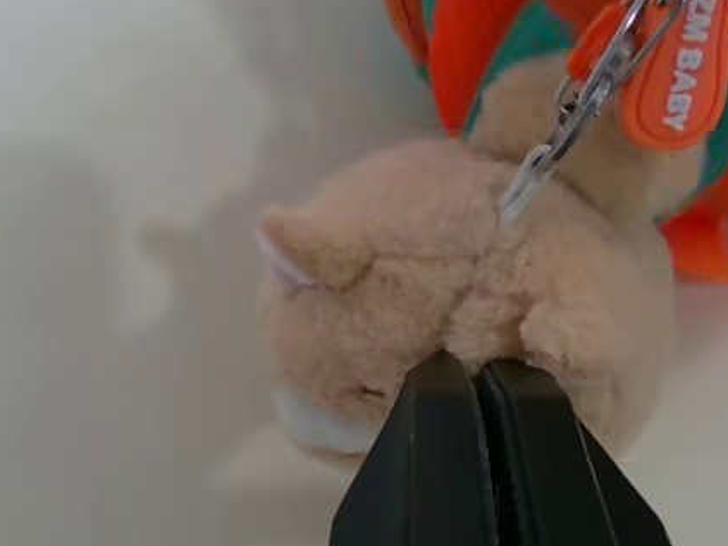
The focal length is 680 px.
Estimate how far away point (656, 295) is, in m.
0.11
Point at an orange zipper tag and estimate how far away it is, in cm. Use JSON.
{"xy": [675, 95], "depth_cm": 8.5}
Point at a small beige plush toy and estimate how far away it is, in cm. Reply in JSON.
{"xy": [396, 267], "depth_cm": 9.7}
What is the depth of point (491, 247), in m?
0.10
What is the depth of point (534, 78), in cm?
10.5
